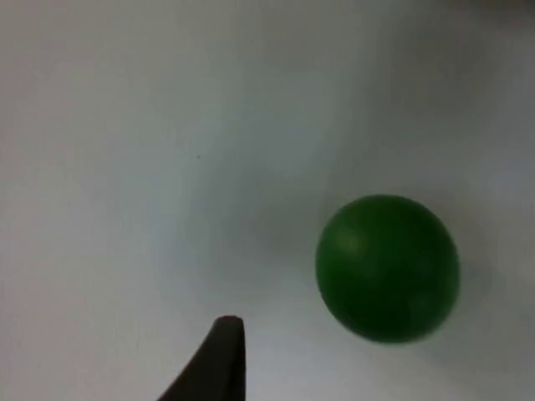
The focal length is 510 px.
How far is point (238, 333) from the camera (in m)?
0.106
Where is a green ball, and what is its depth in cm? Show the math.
Pixel: (387, 261)
Endpoints: (387, 195), (387, 342)
Apparent size = 342 − 195 = 147 px
Physical size ≈ 4.3 cm
Depth = focal length × physical size ÷ apparent size = 510 × 4.3 ÷ 147 = 14.9 cm
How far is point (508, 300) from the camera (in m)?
0.178
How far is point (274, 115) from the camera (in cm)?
18.3
